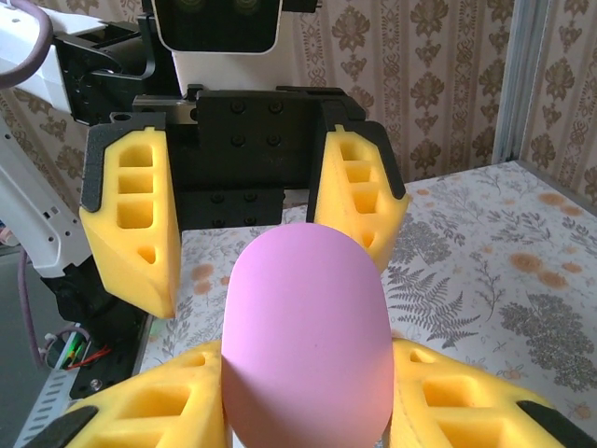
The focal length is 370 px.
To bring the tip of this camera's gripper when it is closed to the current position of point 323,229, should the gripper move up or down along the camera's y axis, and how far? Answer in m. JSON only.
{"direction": "up", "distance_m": 0.034}

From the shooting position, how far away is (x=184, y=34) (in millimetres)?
125

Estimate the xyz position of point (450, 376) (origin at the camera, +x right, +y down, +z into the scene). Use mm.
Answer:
(29, 30, 72)

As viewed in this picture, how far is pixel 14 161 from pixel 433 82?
0.68 meters

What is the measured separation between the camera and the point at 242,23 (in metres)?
0.12

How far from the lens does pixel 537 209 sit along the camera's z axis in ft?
1.98

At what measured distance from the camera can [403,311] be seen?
480 millimetres

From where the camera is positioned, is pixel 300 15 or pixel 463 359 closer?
pixel 463 359

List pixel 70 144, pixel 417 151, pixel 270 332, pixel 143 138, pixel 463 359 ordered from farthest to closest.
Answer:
1. pixel 417 151
2. pixel 70 144
3. pixel 463 359
4. pixel 143 138
5. pixel 270 332

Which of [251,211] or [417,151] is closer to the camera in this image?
[251,211]

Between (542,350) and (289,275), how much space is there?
0.44 metres

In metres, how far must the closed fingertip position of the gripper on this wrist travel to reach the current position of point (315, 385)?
0.02

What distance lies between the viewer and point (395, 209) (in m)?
0.13

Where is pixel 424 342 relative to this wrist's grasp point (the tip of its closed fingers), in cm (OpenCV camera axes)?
(14.8, 10.7, 34.4)

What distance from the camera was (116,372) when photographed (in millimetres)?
464

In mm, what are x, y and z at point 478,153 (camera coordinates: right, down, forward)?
(395, -157, 808)

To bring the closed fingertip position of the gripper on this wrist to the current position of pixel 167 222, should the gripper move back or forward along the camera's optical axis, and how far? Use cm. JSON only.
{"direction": "forward", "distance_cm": 1.9}

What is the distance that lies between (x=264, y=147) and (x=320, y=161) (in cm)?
2.8

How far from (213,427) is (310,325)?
2.9 centimetres

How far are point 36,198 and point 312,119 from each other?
0.37 m

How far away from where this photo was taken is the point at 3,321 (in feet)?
1.96

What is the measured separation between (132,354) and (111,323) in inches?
2.02

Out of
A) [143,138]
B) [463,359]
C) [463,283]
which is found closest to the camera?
[143,138]

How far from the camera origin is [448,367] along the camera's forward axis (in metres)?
0.07

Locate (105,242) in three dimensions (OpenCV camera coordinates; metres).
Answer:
(-0.057, 0.005, 0.105)

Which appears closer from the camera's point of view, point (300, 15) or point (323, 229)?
point (323, 229)

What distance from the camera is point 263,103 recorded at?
0.15 meters
